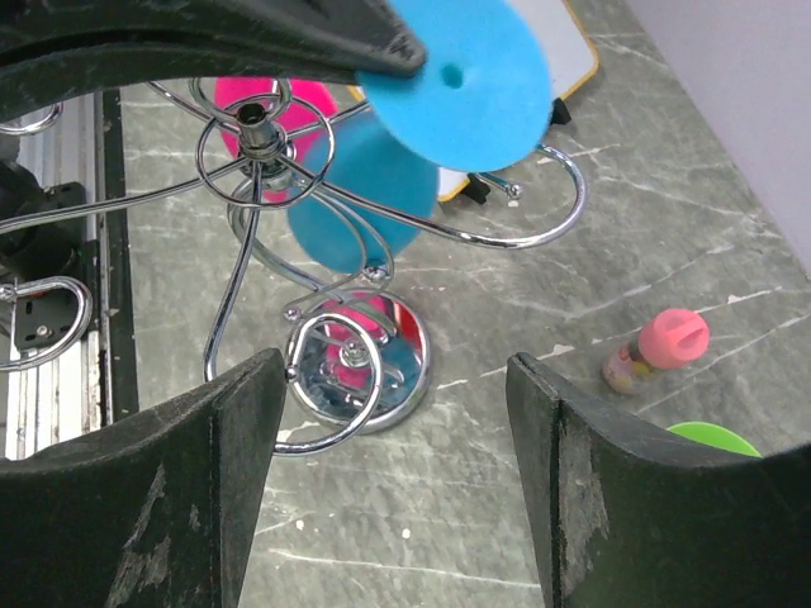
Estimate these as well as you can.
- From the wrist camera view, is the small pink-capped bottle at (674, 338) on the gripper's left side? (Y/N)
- N
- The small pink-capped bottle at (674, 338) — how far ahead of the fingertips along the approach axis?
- About 0.129 meters, forward only.
